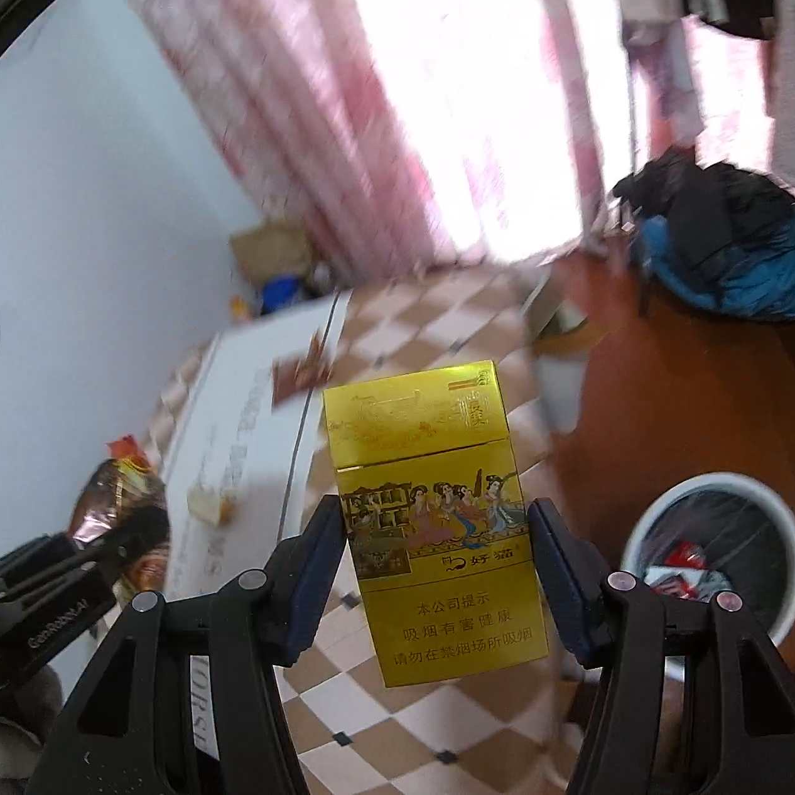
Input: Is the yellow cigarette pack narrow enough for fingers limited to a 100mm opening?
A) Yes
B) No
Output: A) Yes
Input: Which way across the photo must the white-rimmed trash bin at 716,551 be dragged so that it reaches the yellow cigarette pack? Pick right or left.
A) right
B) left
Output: B) left
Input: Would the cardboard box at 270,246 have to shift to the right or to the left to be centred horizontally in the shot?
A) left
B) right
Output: B) right
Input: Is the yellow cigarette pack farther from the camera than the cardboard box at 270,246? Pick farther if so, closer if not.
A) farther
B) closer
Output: B) closer
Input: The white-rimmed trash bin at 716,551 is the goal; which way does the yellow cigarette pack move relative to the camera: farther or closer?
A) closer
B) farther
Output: B) farther
